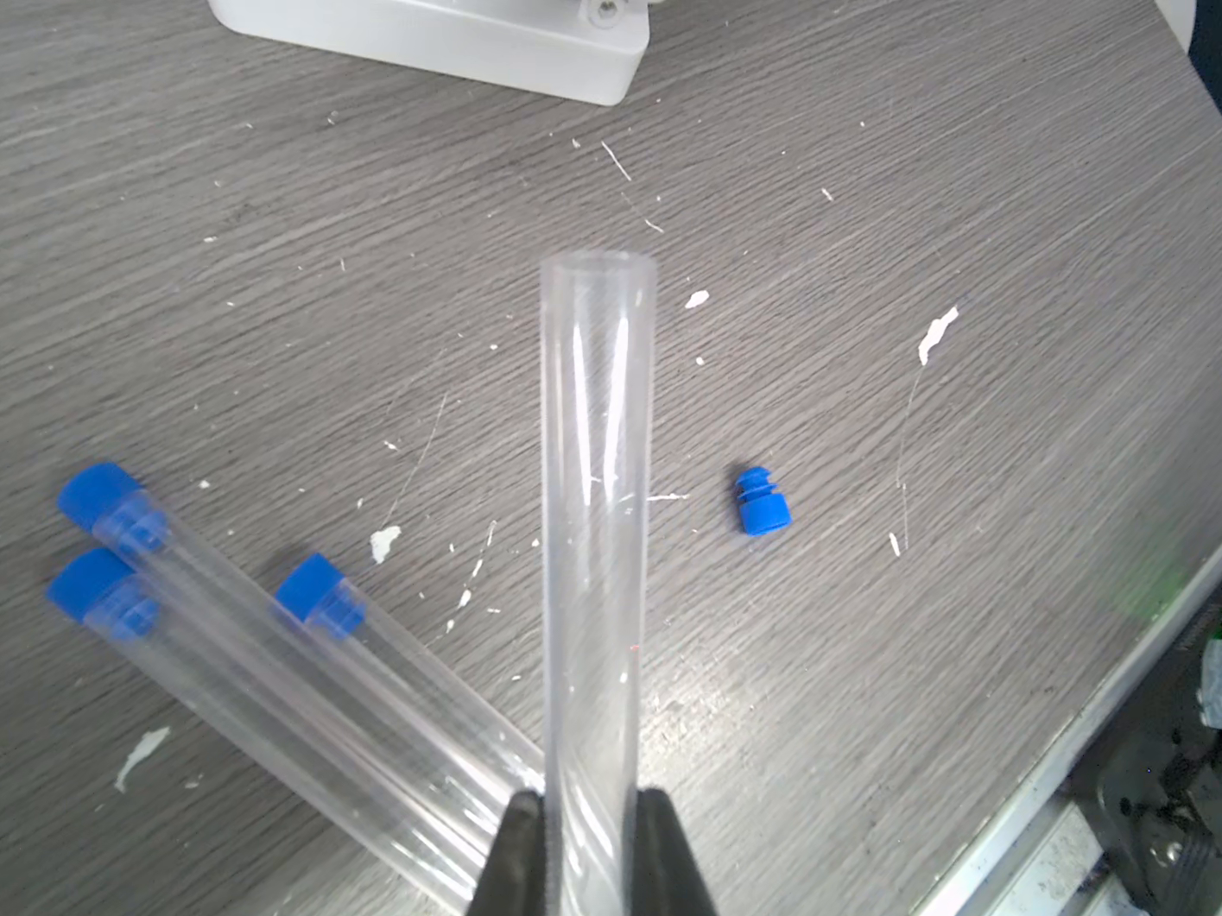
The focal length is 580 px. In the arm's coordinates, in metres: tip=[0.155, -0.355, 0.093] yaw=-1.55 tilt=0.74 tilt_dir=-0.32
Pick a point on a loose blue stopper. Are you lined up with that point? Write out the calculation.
Loose blue stopper: at (761, 503)
Going straight down, the gripper lands at: (492, 749)
Gap right in the image ≈ 0.088 m
Gap up in the image ≈ 0.071 m
Image right, in the arm's axes = (cos(yaw), sin(yaw)) = (cos(-1.55), sin(-1.55)) = (0.021, -1.000)
Image up, in the arm's axes = (-sin(yaw), cos(yaw)) = (1.000, 0.021)
Move = gap right × image right + gap up × image up = 0.088 × (0.021, -1.000) + 0.071 × (1.000, 0.021) = (0.073, -0.087) m
Target = tip + move = (0.155, -0.355) + (0.073, -0.087) = (0.228, -0.442) m
Length of the move = √(0.073² + (-0.087)²) = 0.114 m
Lined up (within 0.02 m)? 0.114 ≥ 0.02, so no
